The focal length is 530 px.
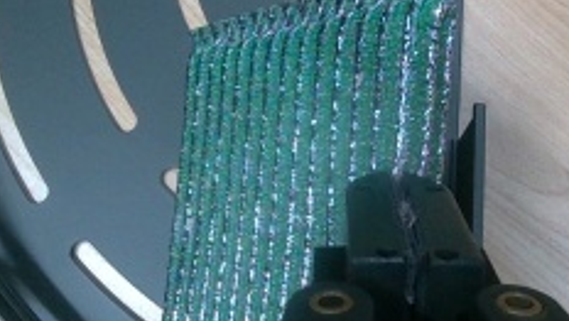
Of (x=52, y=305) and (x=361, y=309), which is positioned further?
(x=52, y=305)

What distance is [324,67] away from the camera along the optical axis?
13.8cm

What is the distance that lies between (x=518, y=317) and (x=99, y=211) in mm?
161

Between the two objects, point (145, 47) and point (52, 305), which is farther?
point (145, 47)

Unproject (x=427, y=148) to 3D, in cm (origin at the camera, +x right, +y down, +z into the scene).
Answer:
(3.1, -0.3, 11.3)

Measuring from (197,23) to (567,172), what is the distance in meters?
0.146

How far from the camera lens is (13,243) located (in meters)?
0.197

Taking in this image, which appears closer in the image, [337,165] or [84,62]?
[337,165]

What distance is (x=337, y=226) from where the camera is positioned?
4.90 inches

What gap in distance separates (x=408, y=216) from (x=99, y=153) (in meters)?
0.140

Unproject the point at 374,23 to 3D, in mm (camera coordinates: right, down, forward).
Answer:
(22, -32, 127)

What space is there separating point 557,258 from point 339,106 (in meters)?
0.100

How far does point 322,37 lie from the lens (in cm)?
14.0

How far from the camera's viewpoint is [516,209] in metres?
0.177

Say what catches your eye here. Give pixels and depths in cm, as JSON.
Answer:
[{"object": "green perforated board", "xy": [312, 160], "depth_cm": 13.6}, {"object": "black slotted tray", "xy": [6, 123], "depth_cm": 20.9}]

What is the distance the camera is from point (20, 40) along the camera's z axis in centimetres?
21.7

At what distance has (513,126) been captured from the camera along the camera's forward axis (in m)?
0.184

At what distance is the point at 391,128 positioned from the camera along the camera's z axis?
0.392 feet
